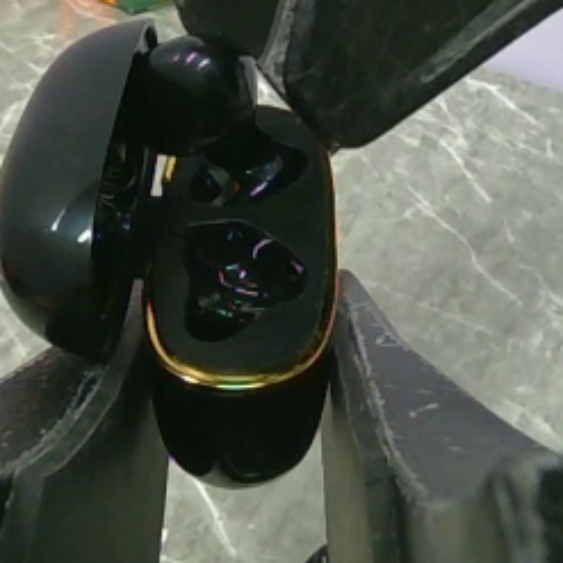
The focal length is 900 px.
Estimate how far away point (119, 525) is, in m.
0.095
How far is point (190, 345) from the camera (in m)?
0.105
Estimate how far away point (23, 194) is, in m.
0.094
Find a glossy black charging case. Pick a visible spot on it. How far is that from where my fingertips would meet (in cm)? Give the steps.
Where the fingertips would meet: pixel (255, 285), depth ≈ 14.9 cm
Glossy black charging case: pixel (226, 240), depth ≈ 11.4 cm
Forward = object depth - fingertip depth = 11.4 - 14.9 = -3.5 cm
Right of the fingertips ≈ -0.2 cm
Down from the fingertips ≈ -1.0 cm
Total distance = √(forward² + right² + down²) = √((-3.5)² + (-0.2)² + (-1.0)²) = 3.6 cm
